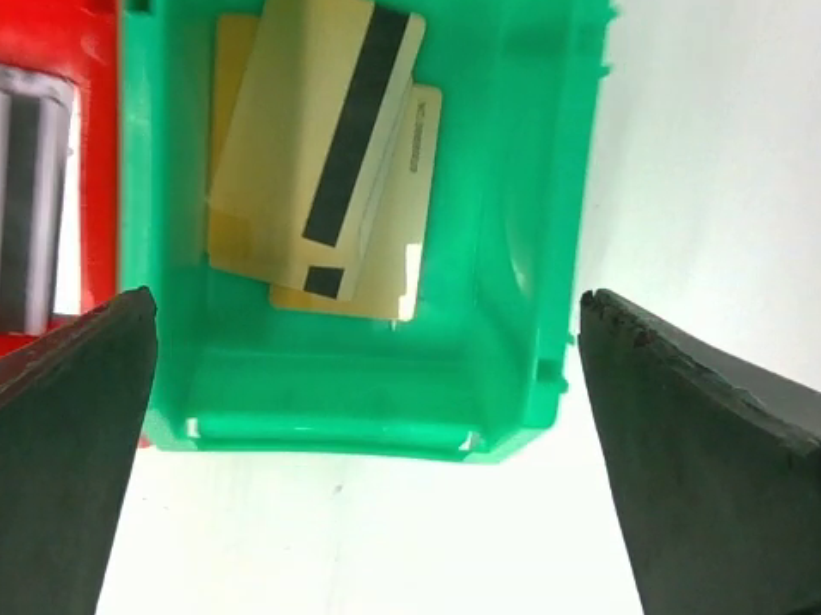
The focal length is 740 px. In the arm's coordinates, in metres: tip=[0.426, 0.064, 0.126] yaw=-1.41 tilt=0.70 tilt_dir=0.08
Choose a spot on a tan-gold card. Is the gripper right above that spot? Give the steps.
Tan-gold card: pixel (332, 54)
Spot straight below the gripper: (347, 205)
Gap right in the picture ≈ -0.005 m
Gap up in the picture ≈ 0.052 m
Picture right, in the arm's axes = (cos(yaw), sin(yaw)) = (cos(-1.41), sin(-1.41)) = (0.160, -0.987)
Picture up, in the arm's axes = (-sin(yaw), cos(yaw)) = (0.987, 0.160)
Move = gap right × picture right + gap up × picture up = -0.005 × (0.160, -0.987) + 0.052 × (0.987, 0.160) = (0.051, 0.013) m
Target = tip + move = (0.426, 0.064) + (0.051, 0.013) = (0.477, 0.077) m
Length of the move = √(0.051² + 0.013²) = 0.053 m
Lined up (within 0.02 m)? 0.053 ≥ 0.02, so no
